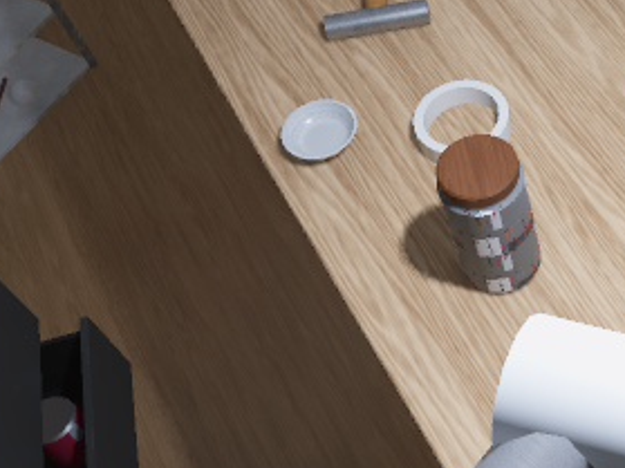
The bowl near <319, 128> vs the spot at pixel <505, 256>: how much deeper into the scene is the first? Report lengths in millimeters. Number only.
222
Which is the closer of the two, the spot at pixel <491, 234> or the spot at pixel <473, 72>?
spot at pixel <491, 234>
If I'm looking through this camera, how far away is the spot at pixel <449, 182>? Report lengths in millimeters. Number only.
927
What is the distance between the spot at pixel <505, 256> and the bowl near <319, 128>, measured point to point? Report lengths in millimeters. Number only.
298
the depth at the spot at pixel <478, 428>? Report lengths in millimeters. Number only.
950
